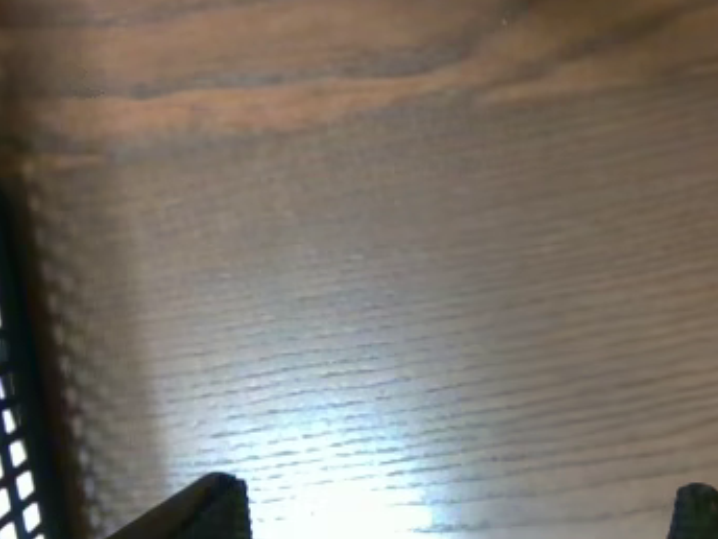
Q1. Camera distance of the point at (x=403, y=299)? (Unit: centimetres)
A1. roughly 25.5 centimetres

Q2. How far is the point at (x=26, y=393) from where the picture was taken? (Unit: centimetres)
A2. roughly 26.6 centimetres

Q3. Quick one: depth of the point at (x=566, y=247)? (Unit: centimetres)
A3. roughly 24.3 centimetres

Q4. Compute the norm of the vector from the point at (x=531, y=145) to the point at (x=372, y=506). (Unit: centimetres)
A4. roughly 15.1 centimetres

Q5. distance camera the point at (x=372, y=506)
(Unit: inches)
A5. roughly 10.5 inches

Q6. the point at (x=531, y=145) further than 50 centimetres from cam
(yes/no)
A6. no

